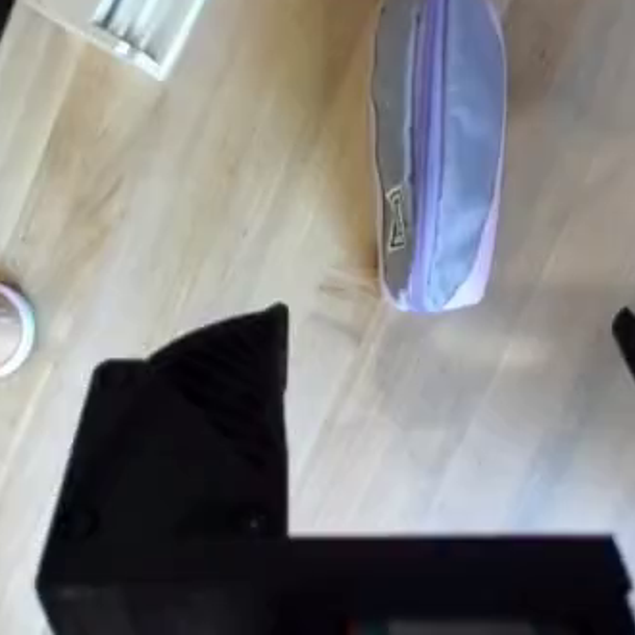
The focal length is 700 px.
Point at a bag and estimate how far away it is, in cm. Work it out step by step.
Pixel: (439, 49)
Opposite edges: (374, 128), (503, 128)
Span in pixels = 503 - 374 = 129 px
Physical span ~ 7.8 cm
Depth = focal length * physical span / span in pixels = 700 * 7.8 / 129 = 42.3 cm
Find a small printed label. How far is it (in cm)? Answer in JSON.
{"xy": [397, 233], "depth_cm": 43.4}
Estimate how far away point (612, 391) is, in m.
0.448
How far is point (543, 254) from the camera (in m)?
0.467
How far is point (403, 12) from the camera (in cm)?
43.1
